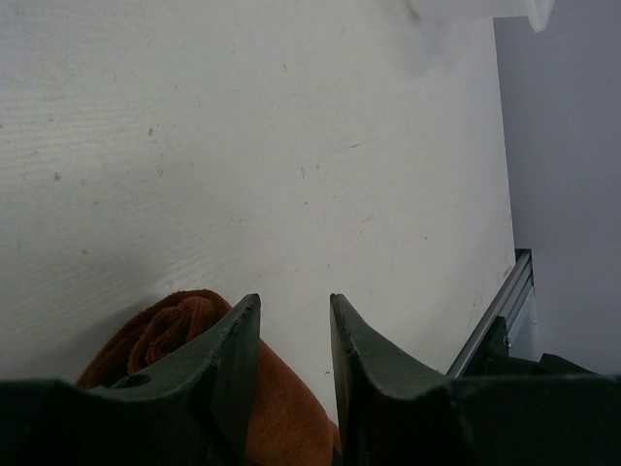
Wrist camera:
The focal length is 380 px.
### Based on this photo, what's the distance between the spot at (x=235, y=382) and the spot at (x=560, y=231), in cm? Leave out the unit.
69.9

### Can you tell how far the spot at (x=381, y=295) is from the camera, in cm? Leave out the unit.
32.0

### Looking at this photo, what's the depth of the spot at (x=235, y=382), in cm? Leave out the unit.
9.2

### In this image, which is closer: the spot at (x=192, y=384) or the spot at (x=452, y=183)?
spot at (x=192, y=384)

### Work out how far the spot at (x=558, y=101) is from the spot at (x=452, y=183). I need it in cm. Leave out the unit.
28.9

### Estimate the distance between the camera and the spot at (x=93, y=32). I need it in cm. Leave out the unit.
15.3

